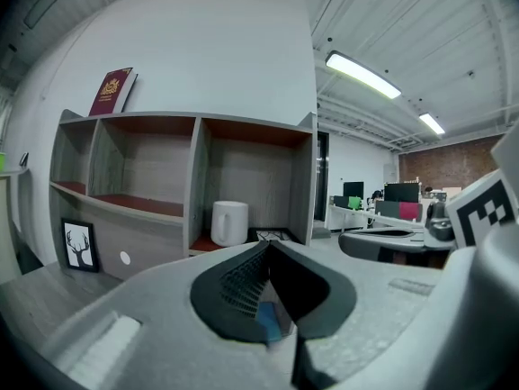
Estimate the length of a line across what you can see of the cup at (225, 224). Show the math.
Physical span ≈ 8.1 cm
Opposite edges: (211, 224), (248, 224)
Span in the image = 248 - 211 = 37 px
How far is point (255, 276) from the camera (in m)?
0.083
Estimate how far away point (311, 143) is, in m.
0.295
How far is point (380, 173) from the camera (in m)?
3.739
